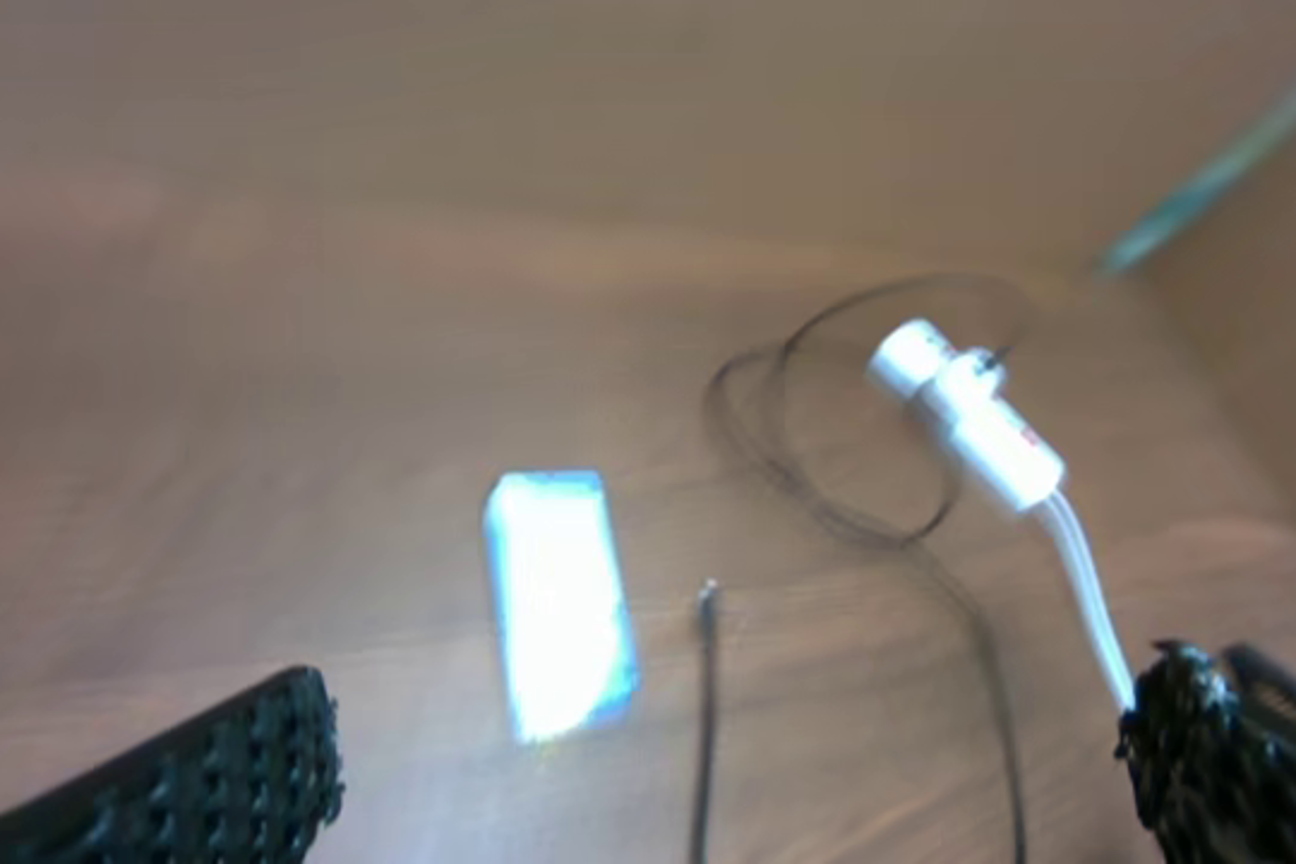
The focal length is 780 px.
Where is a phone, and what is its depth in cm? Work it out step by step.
Pixel: (560, 601)
Endpoints: (543, 471), (579, 725)
Apparent span = sqrt((579 - 543)**2 + (725 - 471)**2) = 257 px
Actual span ~ 17.5 cm
Distance from the camera = focal length * actual span / apparent span = 780 * 17.5 / 257 = 53.1 cm
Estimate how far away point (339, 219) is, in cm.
60.7
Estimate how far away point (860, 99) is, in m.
0.690
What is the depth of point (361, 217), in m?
0.617
